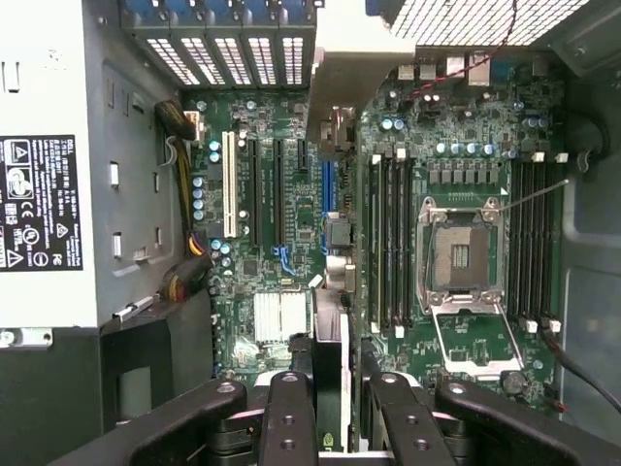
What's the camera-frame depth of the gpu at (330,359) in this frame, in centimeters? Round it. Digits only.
12
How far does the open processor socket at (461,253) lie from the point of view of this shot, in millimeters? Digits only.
332
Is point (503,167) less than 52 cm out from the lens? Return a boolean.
true
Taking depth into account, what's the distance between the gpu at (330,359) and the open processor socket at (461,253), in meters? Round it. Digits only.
0.25
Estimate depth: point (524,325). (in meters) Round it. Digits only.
0.32
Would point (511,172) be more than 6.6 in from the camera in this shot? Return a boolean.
true
